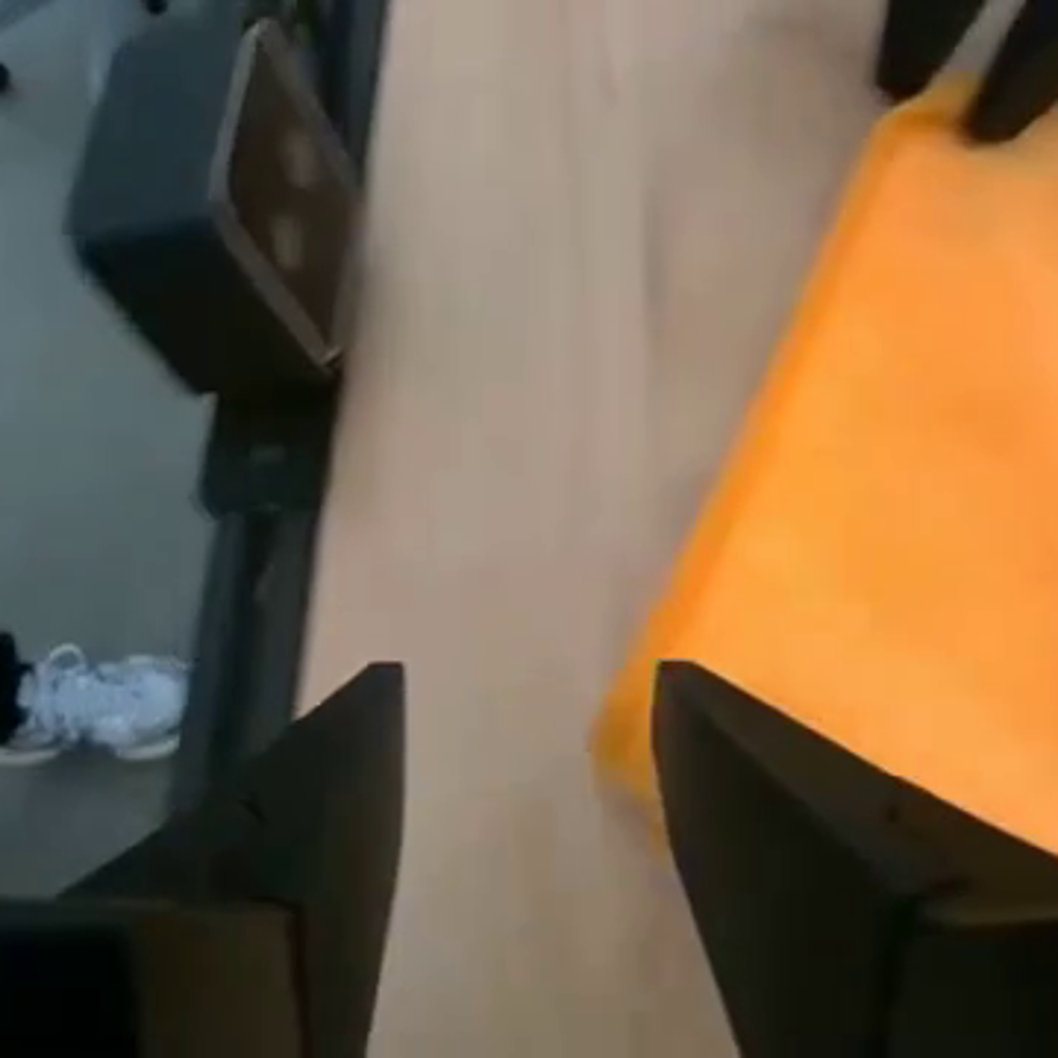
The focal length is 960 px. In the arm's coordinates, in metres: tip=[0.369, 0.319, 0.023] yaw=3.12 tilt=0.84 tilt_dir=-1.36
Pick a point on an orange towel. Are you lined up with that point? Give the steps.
Orange towel: pixel (1038, 568)
Spot straight below the gripper: (592, 764)
Gap right in the image ≈ 0.066 m
Gap up in the image ≈ 0.025 m
Image right, in the arm's axes = (cos(yaw), sin(yaw)) = (cos(3.12), sin(3.12)) = (-1.000, 0.022)
Image up, in the arm's axes = (-sin(yaw), cos(yaw)) = (-0.022, -1.000)
Move = gap right × image right + gap up × image up = 0.066 × (-1.000, 0.022) + 0.025 × (-0.022, -1.000) = (-0.067, -0.024) m
Target = tip + move = (0.369, 0.319) + (-0.067, -0.024) = (0.302, 0.295) m
Length of the move = √((-0.067)² + (-0.024)²) = 0.071 m
Lined up (within 0.02 m)? 0.071 ≥ 0.02, so no
